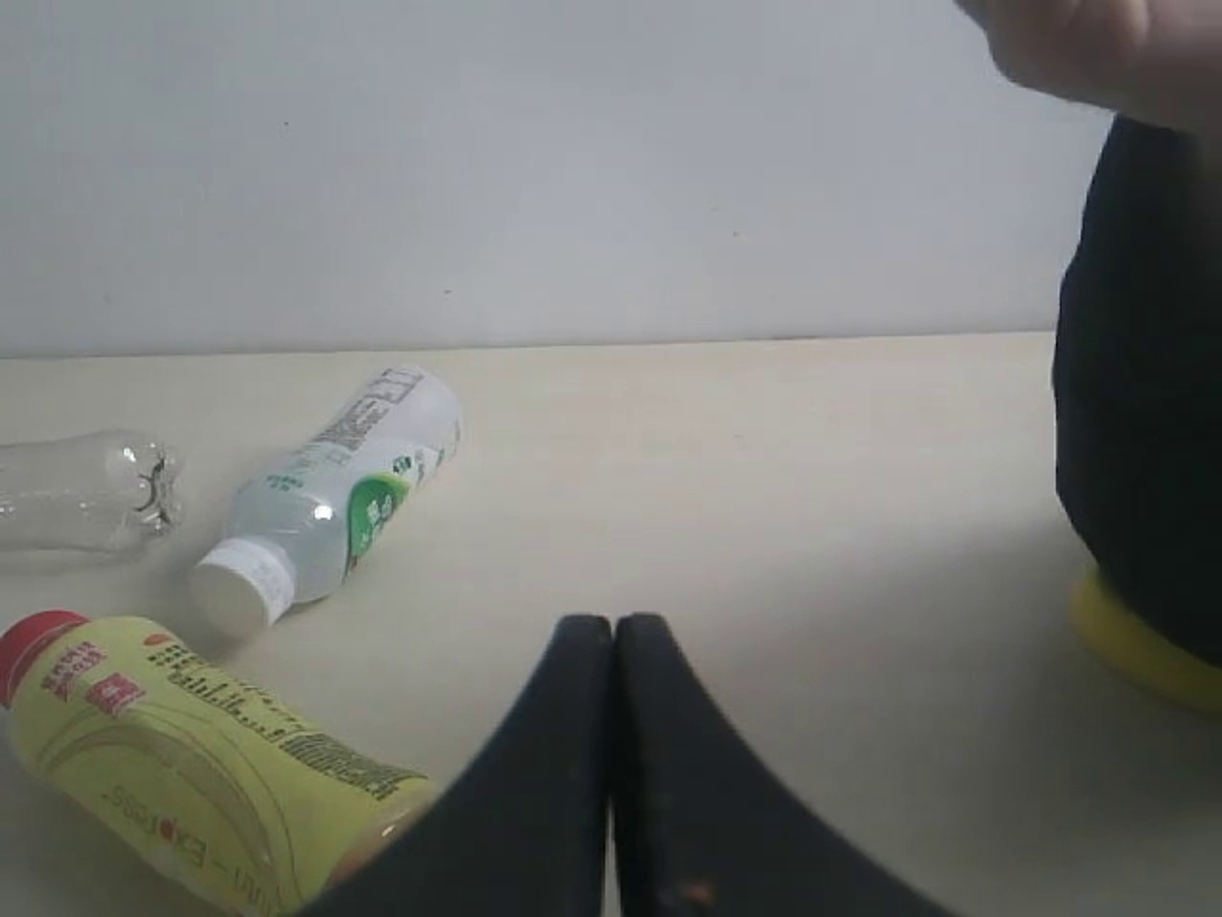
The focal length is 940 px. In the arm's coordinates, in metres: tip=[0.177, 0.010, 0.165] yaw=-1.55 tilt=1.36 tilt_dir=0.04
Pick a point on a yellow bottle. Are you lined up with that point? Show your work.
Yellow bottle: pixel (170, 774)
Where the gripper would land if it went straight down: below the image
Offset right in the image ≈ -0.140 m
Offset up in the image ≈ 0.104 m
Image right, in the arm's axes = (cos(yaw), sin(yaw)) = (cos(-1.55), sin(-1.55)) = (0.021, -1.000)
Image up, in the arm's axes = (-sin(yaw), cos(yaw)) = (1.000, 0.021)
Move = offset right × image right + offset up × image up = -0.140 × (0.021, -1.000) + 0.104 × (1.000, 0.021) = (0.101, 0.142) m
Goal = tip + move = (0.177, 0.010) + (0.101, 0.142) = (0.278, 0.152) m
Length of the move = √(0.101² + 0.142²) = 0.174 m
Lined up (within 0.02 m)? 0.174 ≥ 0.02, so no
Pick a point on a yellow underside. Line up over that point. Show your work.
Yellow underside: pixel (1150, 652)
Where the gripper would land if it went straight down: below the image
Offset right in the image ≈ 0.212 m
Offset up in the image ≈ 0.189 m
Image right, in the arm's axes = (cos(yaw), sin(yaw)) = (cos(-1.55), sin(-1.55)) = (0.021, -1.000)
Image up, in the arm's axes = (-sin(yaw), cos(yaw)) = (1.000, 0.021)
Move = offset right × image right + offset up × image up = 0.212 × (0.021, -1.000) + 0.189 × (1.000, 0.021) = (0.193, -0.208) m
Goal = tip + move = (0.177, 0.010) + (0.193, -0.208) = (0.370, -0.198) m
Length of the move = √(0.193² + (-0.208)²) = 0.284 m
Lined up before moving (within 0.02 m)? 0.284 ≥ 0.02, so no
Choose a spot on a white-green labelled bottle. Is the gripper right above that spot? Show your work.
White-green labelled bottle: pixel (335, 497)
Where the gripper would land if it went straight down: below the image
Offset right in the image ≈ -0.133 m
Offset up in the image ≈ 0.265 m
Image right, in the arm's axes = (cos(yaw), sin(yaw)) = (cos(-1.55), sin(-1.55)) = (0.021, -1.000)
Image up, in the arm's axes = (-sin(yaw), cos(yaw)) = (1.000, 0.021)
Move = offset right × image right + offset up × image up = -0.133 × (0.021, -1.000) + 0.265 × (1.000, 0.021) = (0.262, 0.139) m
Goal = tip + move = (0.177, 0.010) + (0.262, 0.139) = (0.439, 0.149) m
Length of the move = √(0.262² + 0.139²) = 0.297 m
Lined up (within 0.02 m)? 0.297 ≥ 0.02, so no
